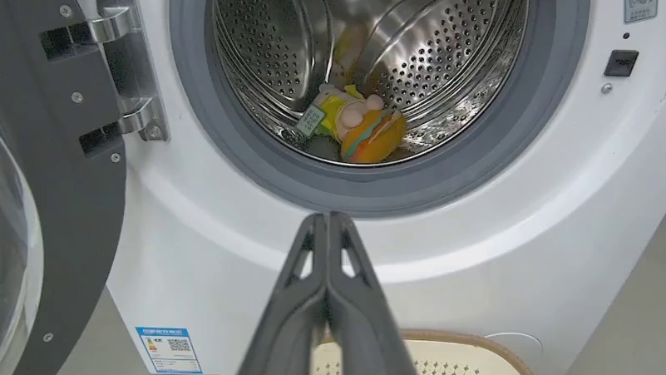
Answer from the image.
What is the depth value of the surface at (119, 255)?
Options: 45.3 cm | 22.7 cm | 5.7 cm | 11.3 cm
45.3 cm
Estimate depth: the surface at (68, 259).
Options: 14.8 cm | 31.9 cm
31.9 cm
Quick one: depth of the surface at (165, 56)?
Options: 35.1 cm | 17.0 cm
35.1 cm
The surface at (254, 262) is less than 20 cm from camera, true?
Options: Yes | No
No
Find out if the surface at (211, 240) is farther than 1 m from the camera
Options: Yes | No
No
